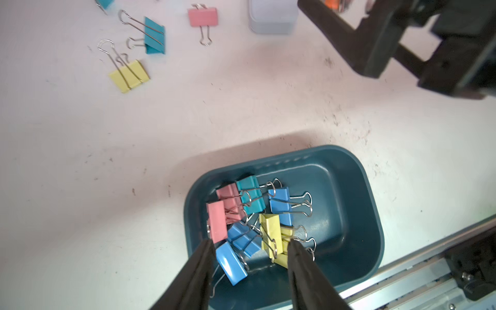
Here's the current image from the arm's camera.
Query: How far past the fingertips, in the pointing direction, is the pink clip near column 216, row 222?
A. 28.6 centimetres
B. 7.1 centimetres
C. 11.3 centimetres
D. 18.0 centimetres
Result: C
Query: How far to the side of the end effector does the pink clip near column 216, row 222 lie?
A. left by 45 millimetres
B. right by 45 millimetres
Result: A
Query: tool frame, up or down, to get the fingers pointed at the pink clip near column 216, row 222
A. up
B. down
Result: B
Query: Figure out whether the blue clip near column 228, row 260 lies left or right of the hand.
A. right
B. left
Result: B
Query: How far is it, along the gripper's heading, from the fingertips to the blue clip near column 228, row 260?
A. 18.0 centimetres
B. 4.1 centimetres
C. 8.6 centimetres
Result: C
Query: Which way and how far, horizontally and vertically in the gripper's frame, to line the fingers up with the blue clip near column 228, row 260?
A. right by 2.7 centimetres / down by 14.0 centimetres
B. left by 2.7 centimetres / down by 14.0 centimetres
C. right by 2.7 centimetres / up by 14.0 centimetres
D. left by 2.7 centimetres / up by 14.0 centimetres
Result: B
